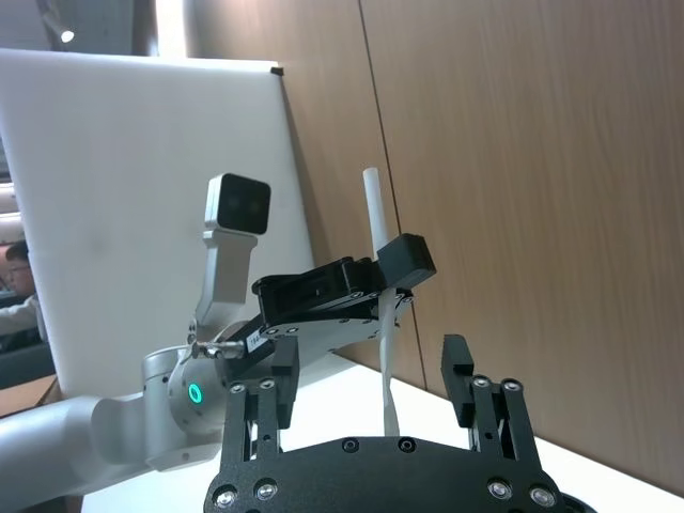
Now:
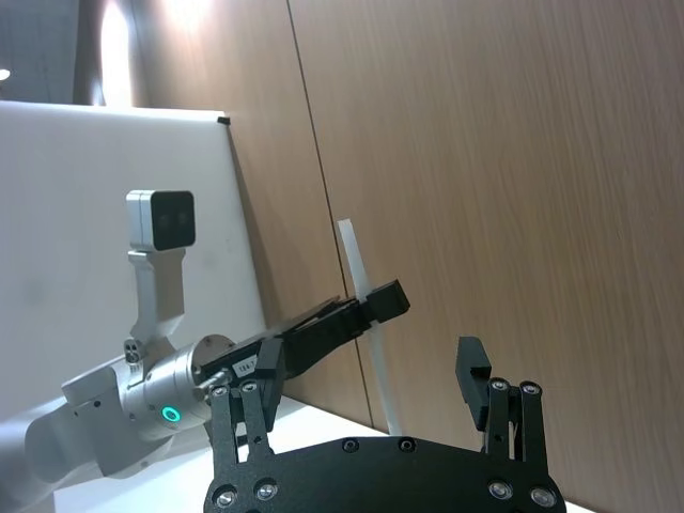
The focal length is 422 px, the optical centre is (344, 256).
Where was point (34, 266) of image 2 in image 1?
[99, 217]
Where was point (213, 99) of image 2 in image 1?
[266, 49]
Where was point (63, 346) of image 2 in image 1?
[127, 294]
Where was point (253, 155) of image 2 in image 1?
[308, 107]
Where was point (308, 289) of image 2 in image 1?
[362, 246]
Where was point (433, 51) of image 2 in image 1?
out of view
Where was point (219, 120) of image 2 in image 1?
[272, 70]
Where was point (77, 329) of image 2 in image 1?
[139, 279]
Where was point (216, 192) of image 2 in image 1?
[269, 146]
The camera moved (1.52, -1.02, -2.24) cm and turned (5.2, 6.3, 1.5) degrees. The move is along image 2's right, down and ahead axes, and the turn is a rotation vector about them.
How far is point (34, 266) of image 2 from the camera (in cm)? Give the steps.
Same point in image 1: (99, 217)
Lens distortion: small
Without the rotation = (99, 217) rotated by (-5.2, -6.3, -1.5) degrees = (33, 261)
Disparity in y = 261 - 266 = -5 px, too small to triangulate
Estimated depth ≈ 72.5 cm
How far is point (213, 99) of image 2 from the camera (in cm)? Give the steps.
Same point in image 1: (266, 49)
Lens distortion: small
Without the rotation = (266, 49) rotated by (-5.2, -6.3, -1.5) degrees = (216, 92)
Disparity in y = 92 - 99 = -7 px, too small to triangulate
Estimated depth ≈ 101.6 cm
